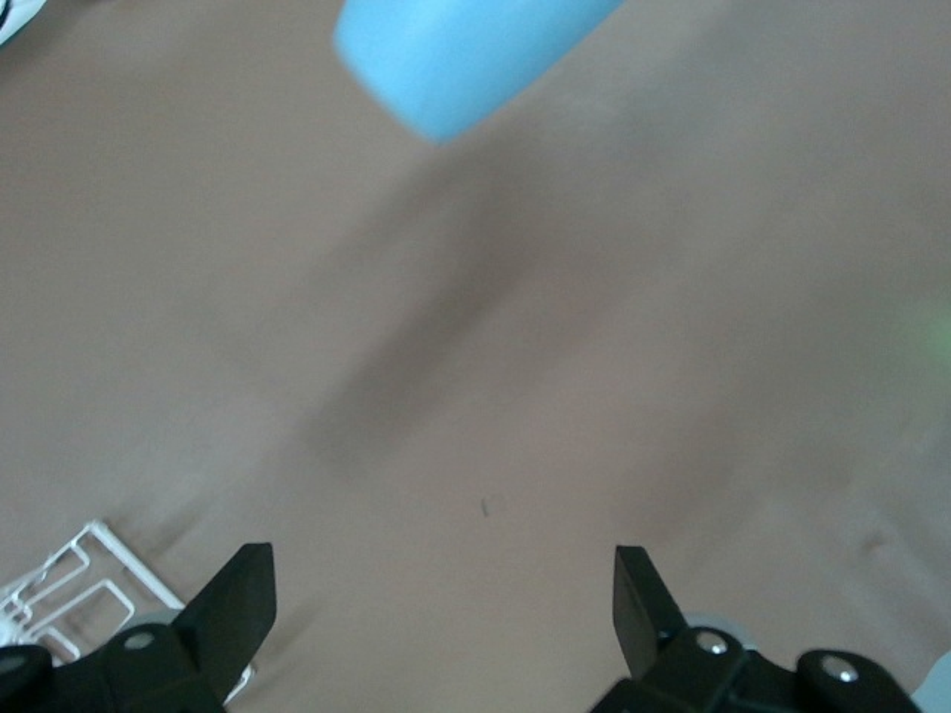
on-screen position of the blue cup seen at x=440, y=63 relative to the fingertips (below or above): above
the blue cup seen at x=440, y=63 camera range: 30.8 centimeters
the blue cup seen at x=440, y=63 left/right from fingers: 1.1 centimeters left
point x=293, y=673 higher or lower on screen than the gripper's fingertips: lower
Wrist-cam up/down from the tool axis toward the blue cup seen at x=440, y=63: up
